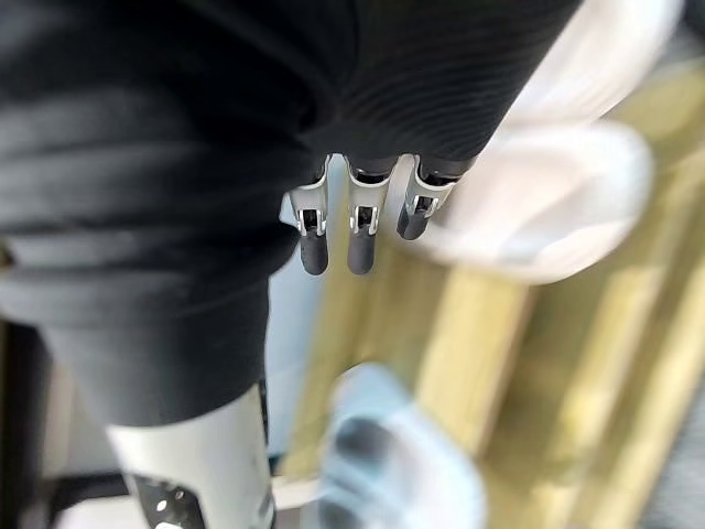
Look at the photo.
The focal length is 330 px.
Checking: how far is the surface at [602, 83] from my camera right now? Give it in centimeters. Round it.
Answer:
It's roughly 18 cm from the lens.
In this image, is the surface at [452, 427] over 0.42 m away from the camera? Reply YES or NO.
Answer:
NO
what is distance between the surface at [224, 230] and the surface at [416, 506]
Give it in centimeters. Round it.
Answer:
Roughly 32 cm in a straight line.
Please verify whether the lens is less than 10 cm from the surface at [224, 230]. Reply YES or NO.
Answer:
YES
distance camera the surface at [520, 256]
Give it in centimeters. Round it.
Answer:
It's roughly 21 cm from the lens.
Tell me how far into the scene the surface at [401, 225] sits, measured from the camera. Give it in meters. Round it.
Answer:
Estimated at 0.17 m.
